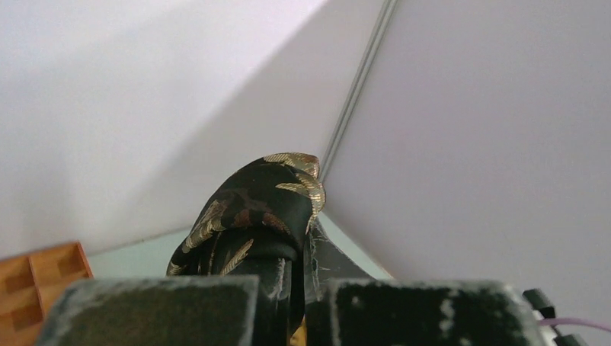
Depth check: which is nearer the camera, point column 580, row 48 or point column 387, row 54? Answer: point column 580, row 48
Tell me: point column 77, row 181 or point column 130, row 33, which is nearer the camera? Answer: point column 130, row 33
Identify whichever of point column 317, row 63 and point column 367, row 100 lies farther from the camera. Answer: point column 367, row 100
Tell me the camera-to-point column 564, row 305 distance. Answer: 74.9 centimetres
